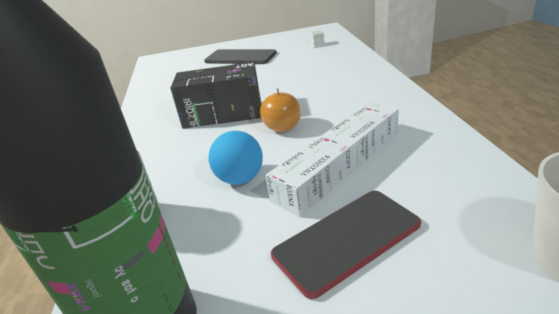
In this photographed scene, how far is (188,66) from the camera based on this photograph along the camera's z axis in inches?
34.97

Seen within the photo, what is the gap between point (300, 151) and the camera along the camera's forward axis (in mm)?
471

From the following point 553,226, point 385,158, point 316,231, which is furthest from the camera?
point 385,158

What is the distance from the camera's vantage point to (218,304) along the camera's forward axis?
1.160ft

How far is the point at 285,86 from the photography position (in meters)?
0.732

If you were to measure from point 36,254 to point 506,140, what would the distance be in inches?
91.45

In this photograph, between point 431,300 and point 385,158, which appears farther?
point 385,158

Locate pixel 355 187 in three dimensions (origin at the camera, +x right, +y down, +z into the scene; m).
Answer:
(0.090, 0.036, 0.465)

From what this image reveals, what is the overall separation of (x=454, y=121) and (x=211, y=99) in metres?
0.363

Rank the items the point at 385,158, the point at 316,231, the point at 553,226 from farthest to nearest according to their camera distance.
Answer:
the point at 385,158 → the point at 316,231 → the point at 553,226

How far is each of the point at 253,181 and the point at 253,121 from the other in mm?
159

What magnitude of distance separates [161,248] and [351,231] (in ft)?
0.633

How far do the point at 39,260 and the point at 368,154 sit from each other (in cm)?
37.7

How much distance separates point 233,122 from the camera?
2.092 feet

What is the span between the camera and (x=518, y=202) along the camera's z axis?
411mm

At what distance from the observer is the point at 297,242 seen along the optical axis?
0.393 m

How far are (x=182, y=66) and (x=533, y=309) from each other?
78.8cm

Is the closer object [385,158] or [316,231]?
[316,231]

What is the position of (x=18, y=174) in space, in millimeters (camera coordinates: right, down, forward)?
(-132, 9, 202)

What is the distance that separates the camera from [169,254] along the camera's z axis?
29.7 cm

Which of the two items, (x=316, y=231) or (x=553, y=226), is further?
(x=316, y=231)

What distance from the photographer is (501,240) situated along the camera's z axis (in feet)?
1.223

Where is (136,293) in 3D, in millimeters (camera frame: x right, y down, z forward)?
(-97, 92, 270)
